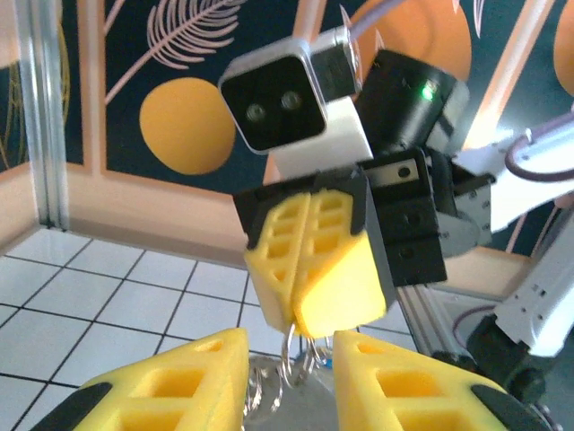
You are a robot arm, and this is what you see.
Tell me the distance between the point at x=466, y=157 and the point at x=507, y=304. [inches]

Roughly 9.7 inches

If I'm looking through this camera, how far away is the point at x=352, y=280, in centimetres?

Roughly 12.3 centimetres

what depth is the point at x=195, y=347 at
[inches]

Roughly 3.1 inches

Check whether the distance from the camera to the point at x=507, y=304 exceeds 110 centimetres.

No

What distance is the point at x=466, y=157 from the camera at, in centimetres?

Roughly 29.8 centimetres

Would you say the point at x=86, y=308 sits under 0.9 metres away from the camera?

Yes

